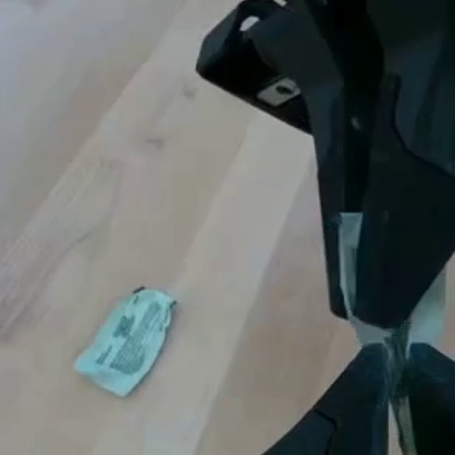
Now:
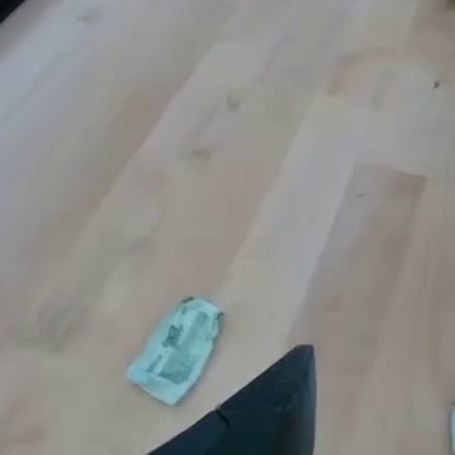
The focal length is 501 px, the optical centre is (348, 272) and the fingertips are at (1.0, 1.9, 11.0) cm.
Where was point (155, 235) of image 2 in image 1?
[105, 225]
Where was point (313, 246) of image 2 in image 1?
[270, 234]
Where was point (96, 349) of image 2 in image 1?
[44, 341]
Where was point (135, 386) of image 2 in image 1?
[84, 378]
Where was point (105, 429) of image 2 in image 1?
[57, 421]
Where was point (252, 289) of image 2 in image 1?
[206, 278]
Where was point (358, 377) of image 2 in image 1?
[317, 362]
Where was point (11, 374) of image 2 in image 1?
out of view
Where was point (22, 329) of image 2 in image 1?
out of view
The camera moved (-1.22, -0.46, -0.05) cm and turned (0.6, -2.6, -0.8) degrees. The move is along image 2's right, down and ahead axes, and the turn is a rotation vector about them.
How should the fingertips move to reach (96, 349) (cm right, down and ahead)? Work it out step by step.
Match in image 1: (44, 341)
Lens distortion: small
With the camera's turn undone = (44, 341) rotated by (-0.6, 2.6, 0.8) degrees = (73, 341)
Shift in x = 73 − 96 = -23 px
Pixels from centre = 73 − 348 = -275 px
Depth = (focal length × move right − pixels from centre × move ahead) / shift = (501 × (-1.22) − (-275) × (-0.05)) / (-23) = (-611.22 − 13.75) / (-23) = -624.97 / (-23) = 27.2 cm
Right of the camera = (x − centre x) × depth / focal length = (96 − 348) × 27.2 / 501 = -13.7 cm
Down from the camera = (y − centre y) × depth / focal length = (349 − 272) × 27.2 / 501 = 4.2 cm
From the fingertips = (right, down, depth) − fingertips = (-13.7, 4.2, 27.2) − (1.0, 1.9, 11.0) = (-14.7, 2.3, 16.2) cm
Would the fingertips close on that exact spot? no
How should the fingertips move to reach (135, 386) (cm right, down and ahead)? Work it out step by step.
Match in image 1: (84, 378)
Lens distortion: small
With the camera's turn undone = (84, 378) rotated by (-0.6, 2.6, 0.8) degrees = (110, 378)
Shift in x = 110 − 135 = -25 px
Pixels from centre = 110 − 348 = -238 px
Depth = (focal length × move right − pixels from centre × move ahead) / shift = (501 × (-1.22) − (-238) × (-0.05)) / (-25) = (-611.22 − 11.9) / (-25) = -623.12 / (-25) = 24.9 cm
Right of the camera = (x − centre x) × depth / focal length = (135 − 348) × 24.9 / 501 = -10.6 cm
Down from the camera = (y − centre y) × depth / focal length = (386 − 272) × 24.9 / 501 = 5.7 cm
From the fingertips = (right, down, depth) − fingertips = (-10.6, 5.7, 24.9) − (1.0, 1.9, 11.0) = (-11.6, 3.8, 13.9) cm
Would the fingertips close on that exact spot? no
